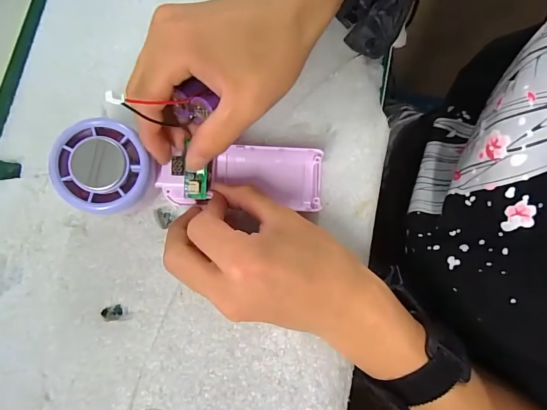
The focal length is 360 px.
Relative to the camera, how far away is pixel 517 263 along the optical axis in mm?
216

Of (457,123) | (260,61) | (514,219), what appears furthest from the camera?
(457,123)

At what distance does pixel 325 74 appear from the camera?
0.907 ft

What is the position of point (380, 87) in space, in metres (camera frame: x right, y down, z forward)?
(0.081, -0.089, 0.275)

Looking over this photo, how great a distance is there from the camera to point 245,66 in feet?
0.625

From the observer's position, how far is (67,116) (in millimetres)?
272

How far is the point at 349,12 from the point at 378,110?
0.071 meters

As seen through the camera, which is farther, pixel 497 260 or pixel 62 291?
pixel 62 291

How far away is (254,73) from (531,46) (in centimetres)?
15.8

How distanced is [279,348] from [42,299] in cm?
16.7

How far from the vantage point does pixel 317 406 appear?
9.26 inches

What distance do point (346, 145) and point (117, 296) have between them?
19.4cm

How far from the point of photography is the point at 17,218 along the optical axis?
0.259 metres

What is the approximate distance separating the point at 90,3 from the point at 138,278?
222 mm

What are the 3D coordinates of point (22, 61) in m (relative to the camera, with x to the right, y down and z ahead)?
(-0.197, -0.113, 0.284)

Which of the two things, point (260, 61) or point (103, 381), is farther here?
point (103, 381)

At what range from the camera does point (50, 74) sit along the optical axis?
0.912 feet

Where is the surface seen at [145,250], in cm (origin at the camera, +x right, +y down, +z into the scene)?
(-9.1, 3.2, 25.6)

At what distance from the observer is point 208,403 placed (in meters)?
0.236

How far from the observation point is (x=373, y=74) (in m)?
0.276

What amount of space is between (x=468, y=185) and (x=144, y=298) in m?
0.235

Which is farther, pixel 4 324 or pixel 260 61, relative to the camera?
pixel 4 324

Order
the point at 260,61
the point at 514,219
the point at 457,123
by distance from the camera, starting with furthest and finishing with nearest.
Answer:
the point at 457,123, the point at 514,219, the point at 260,61
